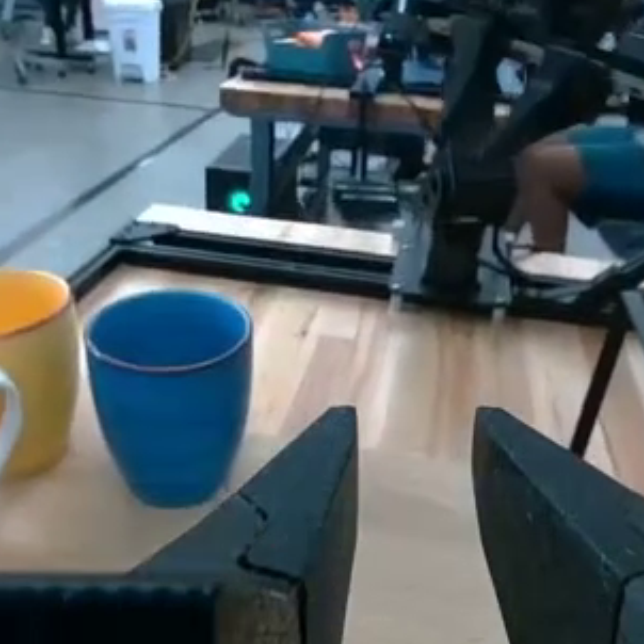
**Question:** Planning a pinch grasp: is the blue mug at (169, 335) narrower than the 48 mm finger gap? Answer yes or no.
**Answer:** No.

**Question:** What is the longest measurement of the blue mug at (169, 335)?
**Answer:** 123 mm.

**Question:** What's the range from the camera to the blue mug at (169, 335)?
**Answer:** 407 mm.

